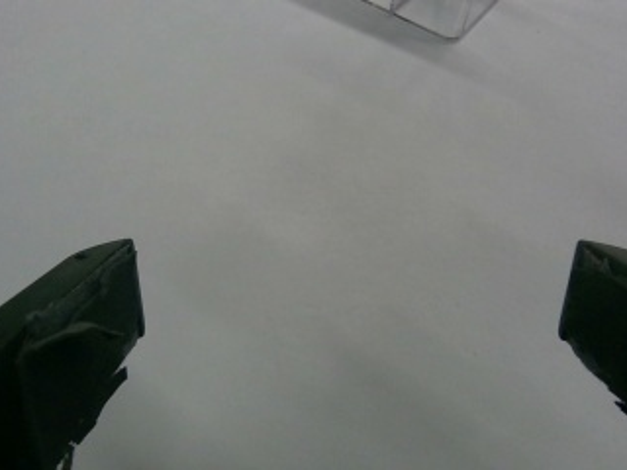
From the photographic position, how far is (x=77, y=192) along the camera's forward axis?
201 millimetres

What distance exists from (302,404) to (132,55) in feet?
0.70

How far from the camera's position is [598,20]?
24.5 cm

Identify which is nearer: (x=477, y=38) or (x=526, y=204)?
(x=526, y=204)

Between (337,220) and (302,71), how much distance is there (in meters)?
0.10

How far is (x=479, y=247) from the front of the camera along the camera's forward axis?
0.18 m

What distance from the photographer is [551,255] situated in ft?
0.59

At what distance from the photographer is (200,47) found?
244 mm

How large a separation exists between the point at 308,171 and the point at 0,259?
0.471 ft

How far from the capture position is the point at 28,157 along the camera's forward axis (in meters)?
0.21

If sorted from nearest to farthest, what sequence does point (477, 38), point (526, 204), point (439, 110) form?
point (526, 204)
point (439, 110)
point (477, 38)

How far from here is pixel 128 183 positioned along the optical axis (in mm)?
202

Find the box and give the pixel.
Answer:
(437, 14)

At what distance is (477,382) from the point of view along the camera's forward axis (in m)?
0.16

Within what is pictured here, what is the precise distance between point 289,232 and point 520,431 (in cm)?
11.6

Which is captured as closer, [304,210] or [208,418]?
[208,418]

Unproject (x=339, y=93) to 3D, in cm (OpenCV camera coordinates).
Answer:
(1.4, -7.5, 22.5)

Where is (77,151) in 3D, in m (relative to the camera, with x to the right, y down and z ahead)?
(-0.119, -0.042, 0.212)
